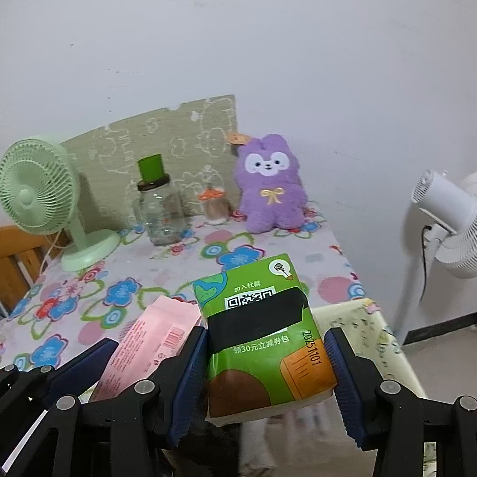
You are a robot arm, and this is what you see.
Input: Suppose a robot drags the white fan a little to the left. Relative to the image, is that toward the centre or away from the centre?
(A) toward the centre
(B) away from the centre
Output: A
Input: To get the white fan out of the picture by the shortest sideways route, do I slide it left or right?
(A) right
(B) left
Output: A
